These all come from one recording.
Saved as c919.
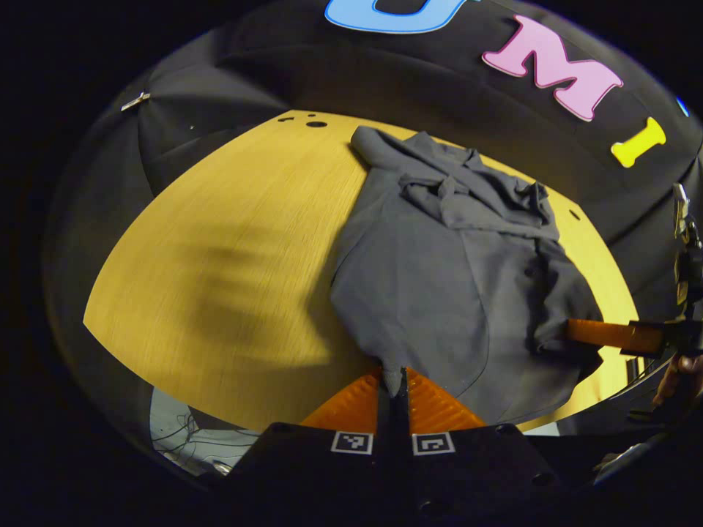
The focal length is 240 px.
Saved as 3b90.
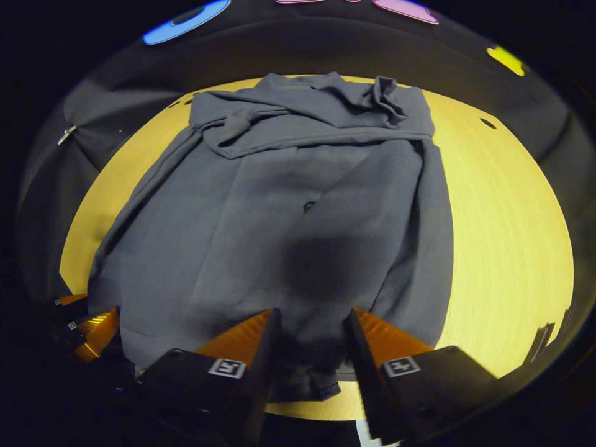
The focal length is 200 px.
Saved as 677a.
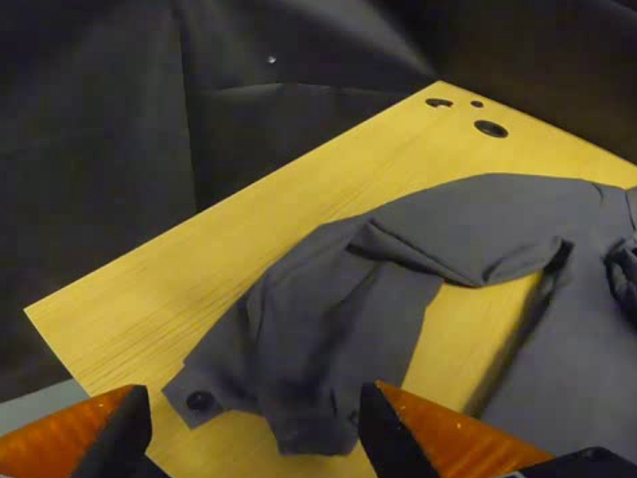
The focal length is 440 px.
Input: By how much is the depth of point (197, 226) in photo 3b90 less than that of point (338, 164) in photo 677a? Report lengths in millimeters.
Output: 281
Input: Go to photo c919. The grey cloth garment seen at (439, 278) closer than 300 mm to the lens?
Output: yes
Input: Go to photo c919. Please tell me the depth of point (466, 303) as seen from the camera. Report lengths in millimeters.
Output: 214
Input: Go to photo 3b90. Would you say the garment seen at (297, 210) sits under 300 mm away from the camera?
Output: yes
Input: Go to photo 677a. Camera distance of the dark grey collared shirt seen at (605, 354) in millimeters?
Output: 278
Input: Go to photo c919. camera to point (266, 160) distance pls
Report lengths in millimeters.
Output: 357
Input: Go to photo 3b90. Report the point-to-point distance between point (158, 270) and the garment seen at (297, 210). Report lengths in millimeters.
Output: 160
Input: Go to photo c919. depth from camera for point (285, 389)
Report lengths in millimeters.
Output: 150
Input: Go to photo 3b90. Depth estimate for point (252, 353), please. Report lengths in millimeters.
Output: 77
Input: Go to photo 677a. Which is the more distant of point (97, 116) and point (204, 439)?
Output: point (97, 116)
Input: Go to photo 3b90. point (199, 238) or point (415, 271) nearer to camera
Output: point (415, 271)
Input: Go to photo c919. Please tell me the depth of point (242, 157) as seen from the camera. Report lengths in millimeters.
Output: 361
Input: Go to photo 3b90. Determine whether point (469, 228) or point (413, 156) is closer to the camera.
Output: point (469, 228)
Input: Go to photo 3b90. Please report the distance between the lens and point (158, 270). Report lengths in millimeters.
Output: 163
